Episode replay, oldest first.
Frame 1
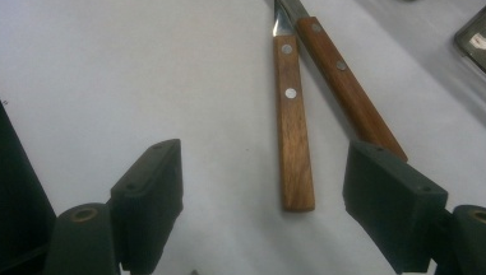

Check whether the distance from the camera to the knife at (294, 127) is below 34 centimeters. yes
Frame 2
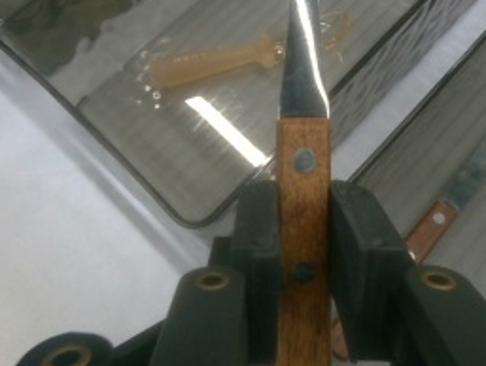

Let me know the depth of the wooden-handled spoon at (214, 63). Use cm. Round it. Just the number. 26
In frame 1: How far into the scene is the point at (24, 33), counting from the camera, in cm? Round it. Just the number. 17
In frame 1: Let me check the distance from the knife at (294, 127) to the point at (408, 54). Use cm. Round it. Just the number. 9
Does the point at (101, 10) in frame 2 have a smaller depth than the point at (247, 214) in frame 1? no
